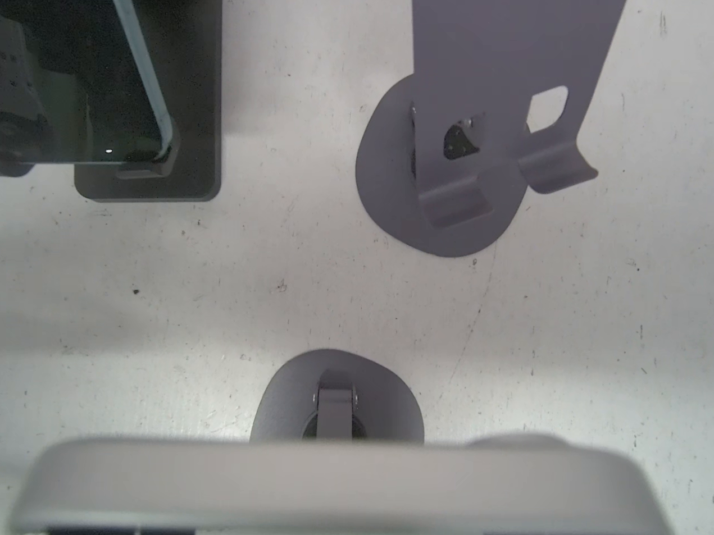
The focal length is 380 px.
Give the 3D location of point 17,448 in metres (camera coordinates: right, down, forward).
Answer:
(-0.175, 0.087, 0.179)

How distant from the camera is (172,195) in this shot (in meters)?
0.181

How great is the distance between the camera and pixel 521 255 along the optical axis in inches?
7.51

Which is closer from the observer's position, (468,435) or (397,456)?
(397,456)

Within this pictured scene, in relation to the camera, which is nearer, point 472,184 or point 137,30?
point 137,30

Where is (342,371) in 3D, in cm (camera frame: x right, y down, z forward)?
(-0.7, 4.9, 18.6)

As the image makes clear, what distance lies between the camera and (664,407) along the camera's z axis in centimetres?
19.1

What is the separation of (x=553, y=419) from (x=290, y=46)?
216 mm

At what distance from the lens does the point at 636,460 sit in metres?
0.190

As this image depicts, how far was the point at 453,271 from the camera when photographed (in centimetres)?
18.9

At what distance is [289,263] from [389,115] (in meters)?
0.086

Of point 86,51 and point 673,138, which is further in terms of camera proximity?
point 673,138

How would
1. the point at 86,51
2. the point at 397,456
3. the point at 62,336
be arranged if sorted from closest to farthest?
the point at 397,456 < the point at 86,51 < the point at 62,336

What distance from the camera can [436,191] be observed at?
134 millimetres

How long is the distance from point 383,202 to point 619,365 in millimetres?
134

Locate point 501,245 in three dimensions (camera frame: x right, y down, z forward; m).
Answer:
(0.070, -0.010, 0.191)

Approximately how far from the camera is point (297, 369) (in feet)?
0.608

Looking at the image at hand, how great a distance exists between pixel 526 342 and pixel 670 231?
8.6 centimetres

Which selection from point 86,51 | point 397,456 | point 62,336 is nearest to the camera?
point 397,456

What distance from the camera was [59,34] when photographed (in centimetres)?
10.1

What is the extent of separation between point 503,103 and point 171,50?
0.530 feet

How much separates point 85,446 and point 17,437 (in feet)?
0.613

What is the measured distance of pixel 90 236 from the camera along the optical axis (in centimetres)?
18.4
